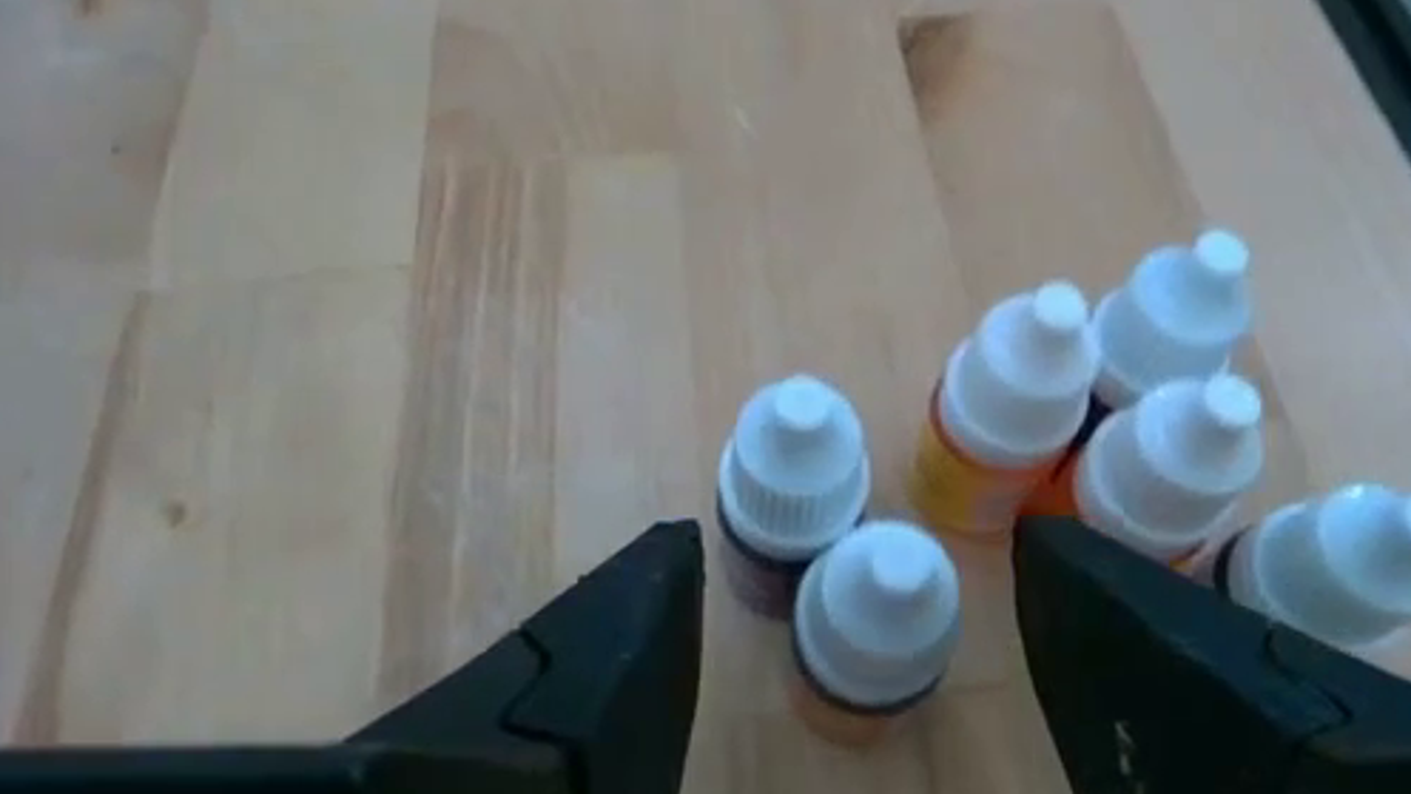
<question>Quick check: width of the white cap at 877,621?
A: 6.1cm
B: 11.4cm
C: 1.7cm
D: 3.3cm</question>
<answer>C</answer>
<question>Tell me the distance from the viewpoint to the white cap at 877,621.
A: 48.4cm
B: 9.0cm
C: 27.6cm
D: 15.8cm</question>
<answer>B</answer>
